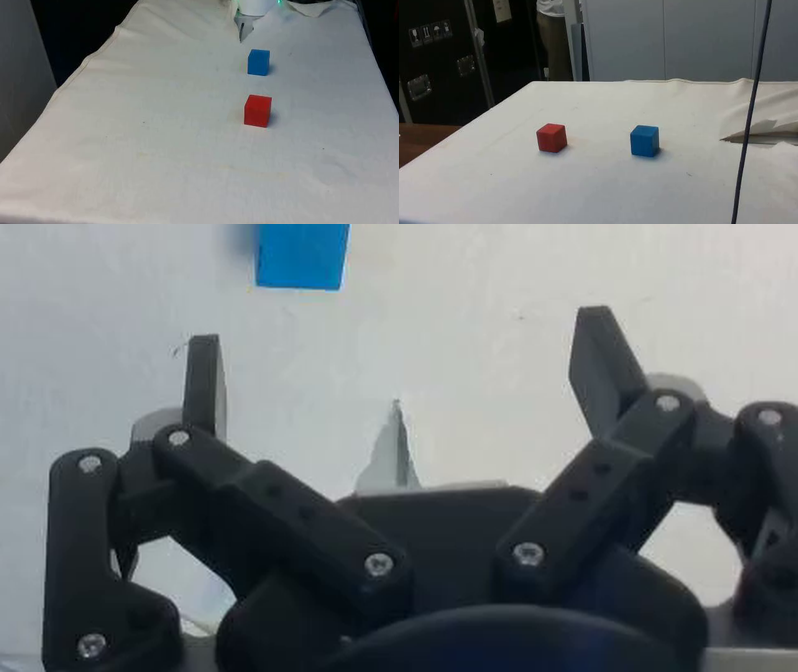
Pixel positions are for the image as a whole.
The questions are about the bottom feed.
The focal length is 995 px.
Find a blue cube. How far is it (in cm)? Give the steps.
Position in the image: (302, 226)
Edges: (255, 228), (348, 228)
Apparent size = 348 − 255 = 93 px
Physical size ≈ 5.1 cm
Distance = focal length × physical size ÷ apparent size = 995 × 5.1 ÷ 93 = 54.6 cm
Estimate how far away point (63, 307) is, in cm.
64.2
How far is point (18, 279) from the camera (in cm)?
62.8
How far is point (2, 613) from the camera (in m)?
0.873
